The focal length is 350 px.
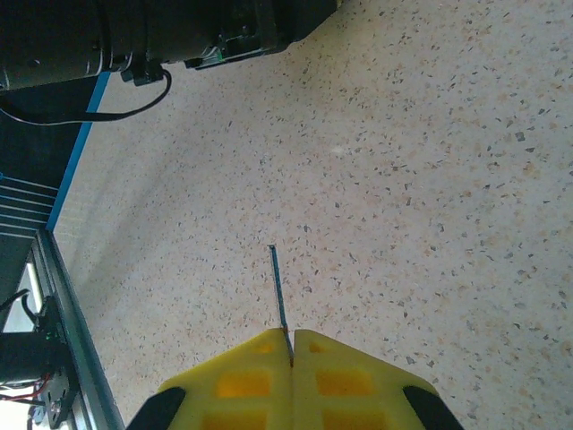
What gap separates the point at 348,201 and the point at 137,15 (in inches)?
5.45

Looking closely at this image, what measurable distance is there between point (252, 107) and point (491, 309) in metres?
0.226

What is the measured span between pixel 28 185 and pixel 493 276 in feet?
2.547

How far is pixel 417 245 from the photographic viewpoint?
0.175 meters

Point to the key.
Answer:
(278,296)

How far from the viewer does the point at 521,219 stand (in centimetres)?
14.7

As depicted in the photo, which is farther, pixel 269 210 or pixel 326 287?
pixel 269 210

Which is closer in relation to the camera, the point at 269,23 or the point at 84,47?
the point at 84,47

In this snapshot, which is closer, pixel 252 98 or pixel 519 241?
pixel 519 241

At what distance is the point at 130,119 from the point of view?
0.473 metres

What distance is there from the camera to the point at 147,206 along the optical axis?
1.266ft

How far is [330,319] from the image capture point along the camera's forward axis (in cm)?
20.0

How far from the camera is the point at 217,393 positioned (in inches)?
2.59

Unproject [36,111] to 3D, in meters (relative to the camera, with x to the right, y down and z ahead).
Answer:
(-0.449, -0.191, 0.618)

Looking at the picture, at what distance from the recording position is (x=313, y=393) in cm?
6.2

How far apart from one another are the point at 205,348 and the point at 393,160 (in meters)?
0.196

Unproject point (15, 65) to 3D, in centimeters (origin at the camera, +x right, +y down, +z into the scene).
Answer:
(-9.7, -5.4, 12.4)

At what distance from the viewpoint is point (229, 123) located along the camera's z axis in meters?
0.309
